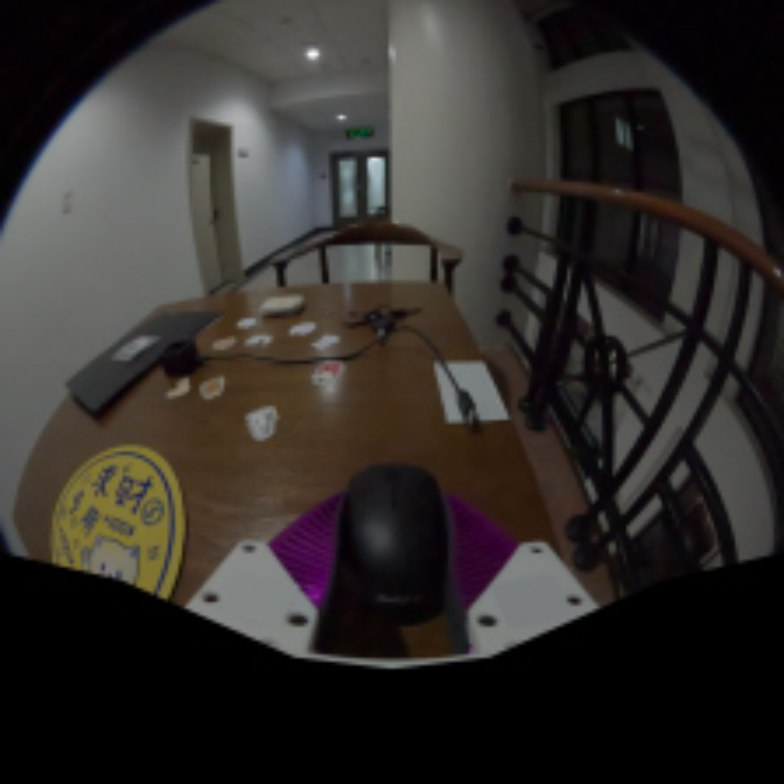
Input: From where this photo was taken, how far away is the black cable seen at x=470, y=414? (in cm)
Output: 26.8
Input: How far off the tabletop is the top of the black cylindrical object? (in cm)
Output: 3.1
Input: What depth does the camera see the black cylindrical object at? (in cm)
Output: 32.4
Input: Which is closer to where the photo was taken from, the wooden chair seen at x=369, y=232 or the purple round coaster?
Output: purple round coaster
